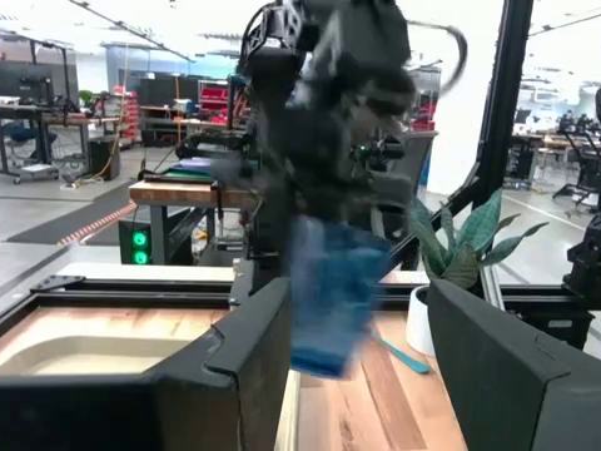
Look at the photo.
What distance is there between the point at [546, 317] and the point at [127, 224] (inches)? Approximately 83.4 inches.
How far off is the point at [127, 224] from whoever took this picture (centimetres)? Approximately 229.0 centimetres.
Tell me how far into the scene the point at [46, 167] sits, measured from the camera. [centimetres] Approximately 517.7 centimetres.
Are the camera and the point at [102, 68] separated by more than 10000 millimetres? No.
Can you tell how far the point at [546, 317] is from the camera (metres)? Approximately 0.705 metres.
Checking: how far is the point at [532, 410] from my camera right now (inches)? Approximately 2.3 inches.
